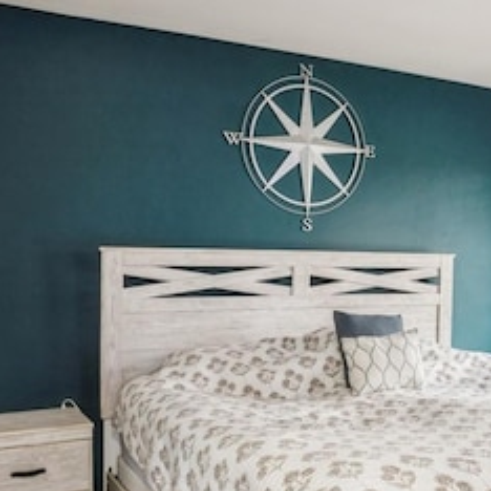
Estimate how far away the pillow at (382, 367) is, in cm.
311.9
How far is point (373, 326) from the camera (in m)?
3.322
